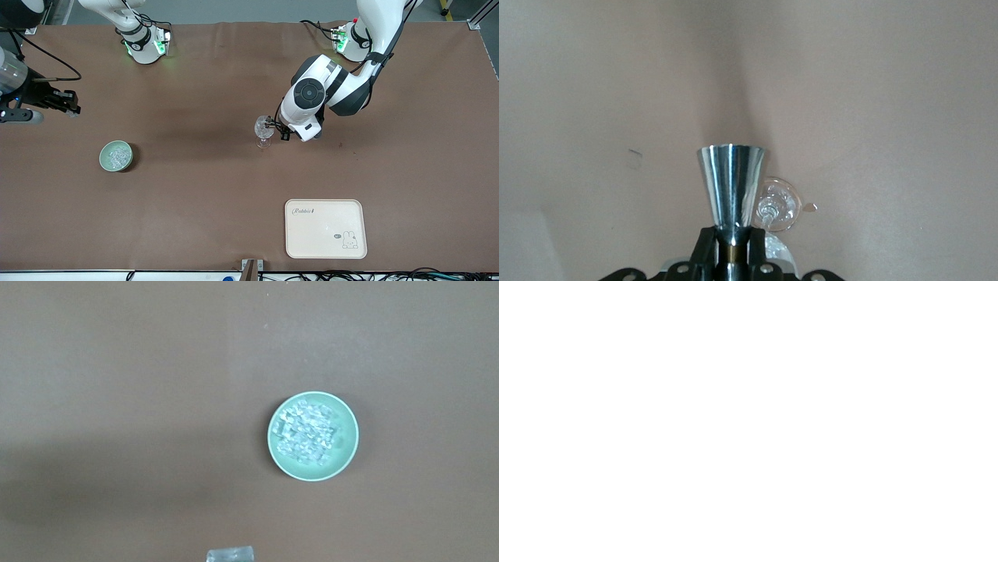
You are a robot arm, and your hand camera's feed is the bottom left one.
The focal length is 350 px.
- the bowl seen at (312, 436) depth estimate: 55 centimetres
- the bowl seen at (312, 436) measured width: 14 centimetres
